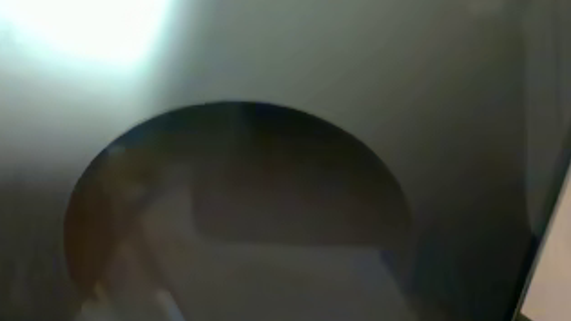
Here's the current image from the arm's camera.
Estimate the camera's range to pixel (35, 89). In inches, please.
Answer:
Roughly 2.6 inches.
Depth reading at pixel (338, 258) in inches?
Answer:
Roughly 3.2 inches.
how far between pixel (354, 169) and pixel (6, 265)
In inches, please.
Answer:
Roughly 1.9 inches.
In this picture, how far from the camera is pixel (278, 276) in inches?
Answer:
Roughly 3.2 inches.
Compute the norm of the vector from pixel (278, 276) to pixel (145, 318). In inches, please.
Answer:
Roughly 0.8 inches.
